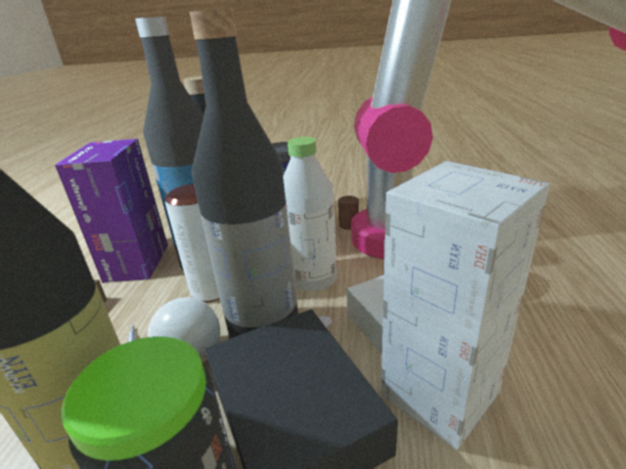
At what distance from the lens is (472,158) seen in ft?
2.778

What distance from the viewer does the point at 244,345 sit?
35.1cm

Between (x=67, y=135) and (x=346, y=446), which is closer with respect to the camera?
(x=346, y=446)

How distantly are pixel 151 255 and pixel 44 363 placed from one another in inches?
12.70

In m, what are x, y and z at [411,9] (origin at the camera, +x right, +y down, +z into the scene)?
(0.101, -0.232, 0.410)

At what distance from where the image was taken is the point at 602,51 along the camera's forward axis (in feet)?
7.151

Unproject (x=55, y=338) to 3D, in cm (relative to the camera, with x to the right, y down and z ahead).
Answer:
(-14.5, 5.9, 22.4)

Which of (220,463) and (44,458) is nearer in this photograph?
(220,463)

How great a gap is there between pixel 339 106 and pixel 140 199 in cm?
102.0

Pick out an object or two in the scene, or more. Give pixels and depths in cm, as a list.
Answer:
- jar (146, 410): 18.5 cm
- bottle (310, 217): 43.4 cm
- box (455, 290): 24.3 cm
- ball (188, 323): 35.7 cm

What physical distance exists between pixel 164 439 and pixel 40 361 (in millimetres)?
95

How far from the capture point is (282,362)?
0.330 meters

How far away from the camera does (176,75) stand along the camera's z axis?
441 millimetres

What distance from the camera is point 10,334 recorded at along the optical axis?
20.9cm

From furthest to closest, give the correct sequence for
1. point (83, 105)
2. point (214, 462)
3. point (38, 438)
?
point (83, 105) > point (38, 438) > point (214, 462)

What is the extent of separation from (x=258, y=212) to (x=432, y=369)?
177 mm

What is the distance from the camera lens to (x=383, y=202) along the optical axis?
0.513 meters

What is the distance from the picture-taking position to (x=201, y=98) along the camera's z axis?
50.8 cm
